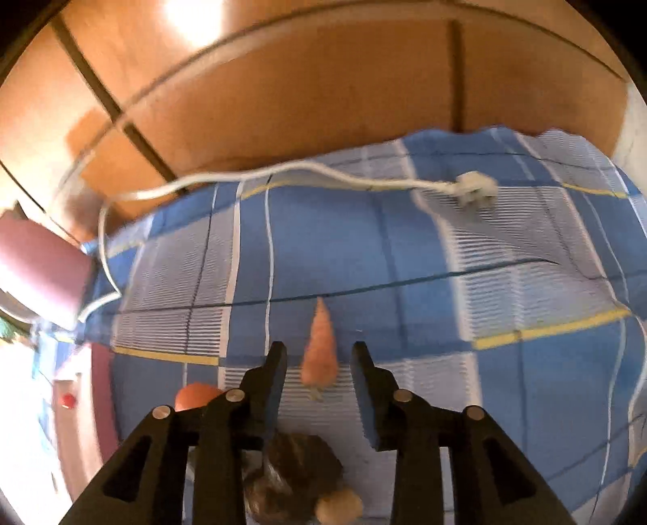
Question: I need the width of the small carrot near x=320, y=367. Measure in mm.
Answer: 19 mm

